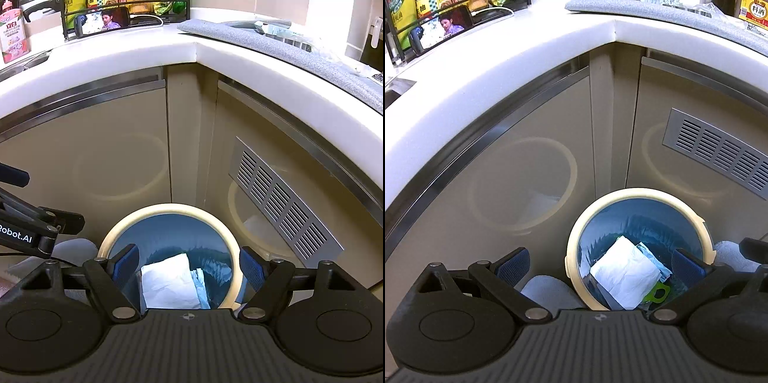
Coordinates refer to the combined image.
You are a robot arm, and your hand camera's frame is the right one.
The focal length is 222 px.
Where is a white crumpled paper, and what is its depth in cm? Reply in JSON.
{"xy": [625, 274], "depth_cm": 55.0}
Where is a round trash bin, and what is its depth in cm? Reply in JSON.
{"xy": [702, 223], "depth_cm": 42.7}
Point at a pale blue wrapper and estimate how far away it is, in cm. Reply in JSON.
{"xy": [653, 259], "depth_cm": 59.2}
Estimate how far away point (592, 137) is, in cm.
37.8
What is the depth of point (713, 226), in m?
0.468
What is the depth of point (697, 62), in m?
0.241
